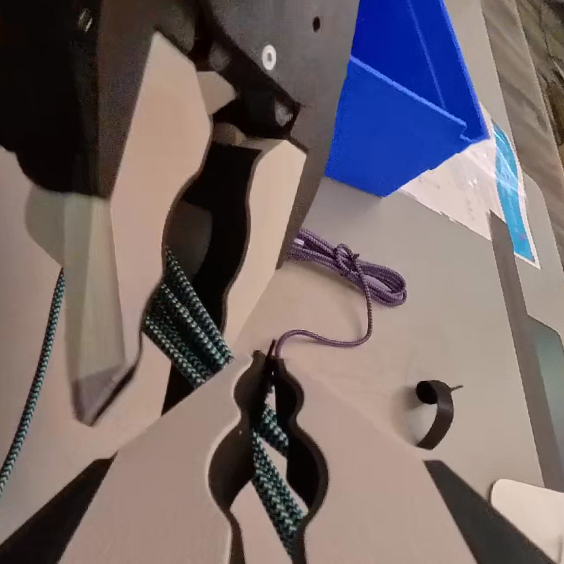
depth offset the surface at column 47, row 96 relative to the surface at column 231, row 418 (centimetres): 4.3
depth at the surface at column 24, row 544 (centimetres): 6.9
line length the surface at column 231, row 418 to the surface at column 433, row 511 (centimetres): 4.2
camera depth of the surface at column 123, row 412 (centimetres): 26.3
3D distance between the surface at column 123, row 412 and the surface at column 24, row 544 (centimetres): 20.2
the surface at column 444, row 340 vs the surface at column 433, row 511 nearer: surface at column 433, row 511
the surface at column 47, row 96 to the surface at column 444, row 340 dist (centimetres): 41.8
